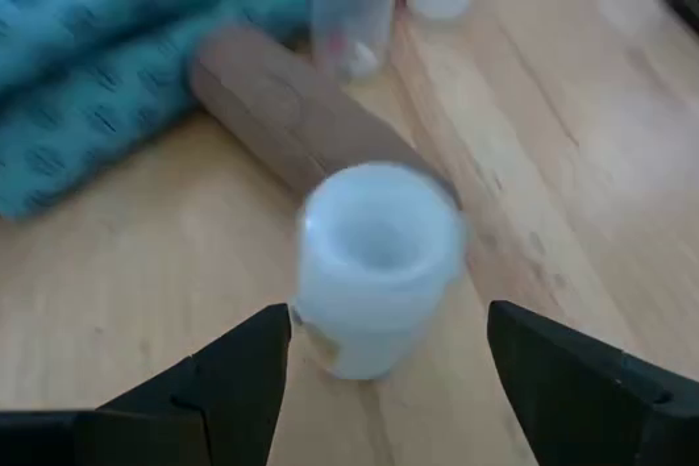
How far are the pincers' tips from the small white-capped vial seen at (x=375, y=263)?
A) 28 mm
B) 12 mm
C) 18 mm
A
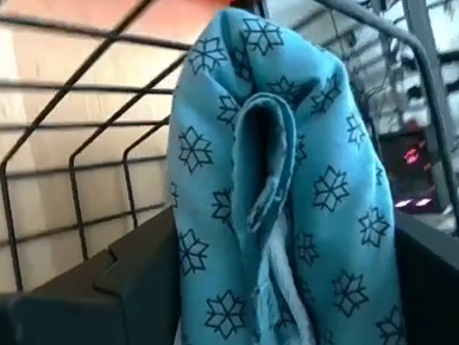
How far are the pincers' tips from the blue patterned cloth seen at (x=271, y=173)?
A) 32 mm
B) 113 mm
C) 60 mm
A
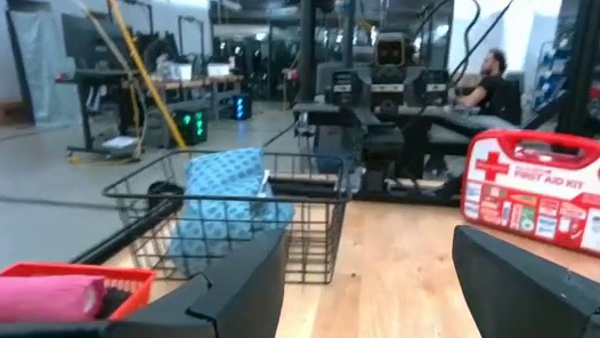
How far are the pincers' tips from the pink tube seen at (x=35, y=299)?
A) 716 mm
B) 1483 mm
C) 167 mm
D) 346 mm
D
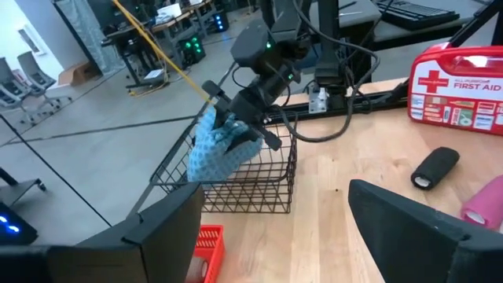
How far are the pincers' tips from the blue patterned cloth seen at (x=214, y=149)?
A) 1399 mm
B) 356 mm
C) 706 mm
B
